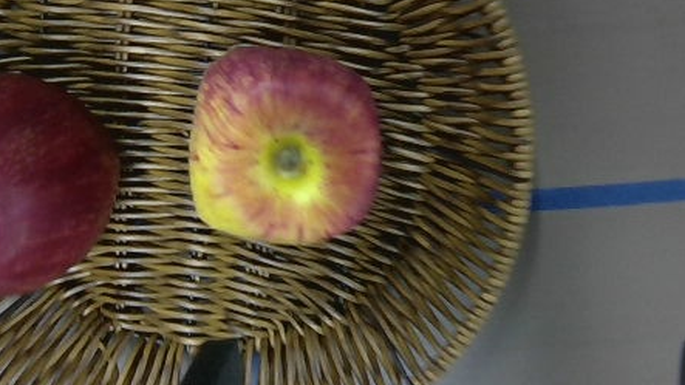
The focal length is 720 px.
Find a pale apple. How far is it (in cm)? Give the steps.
Position in the image: (283, 141)
Endpoints: (286, 48), (286, 243)
Size in the image = 243 - 48 = 195 px
Physical size ~ 6.3 cm
Depth = focal length * physical size / size in the image = 720 * 6.3 / 195 = 23.3 cm
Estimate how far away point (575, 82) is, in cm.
29.1
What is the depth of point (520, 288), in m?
0.309
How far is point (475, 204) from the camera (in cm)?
27.3
